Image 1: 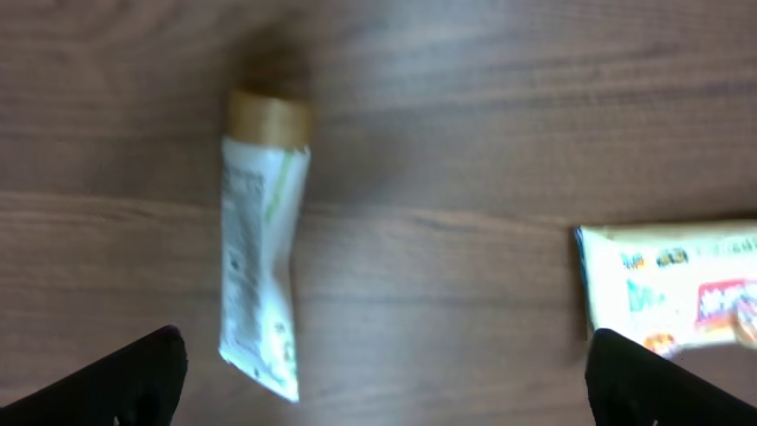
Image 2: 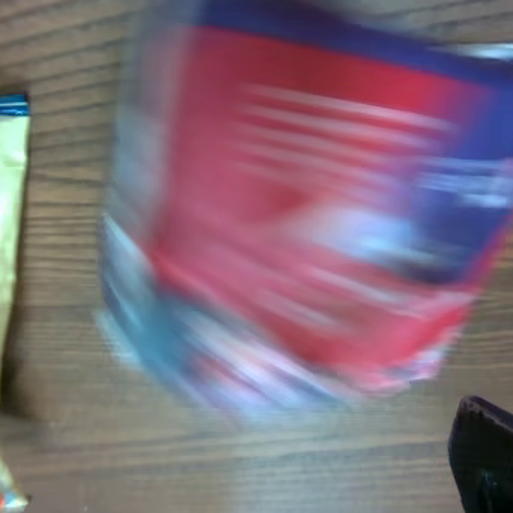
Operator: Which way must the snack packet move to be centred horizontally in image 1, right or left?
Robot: left
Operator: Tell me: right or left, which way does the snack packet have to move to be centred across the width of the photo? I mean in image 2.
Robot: left
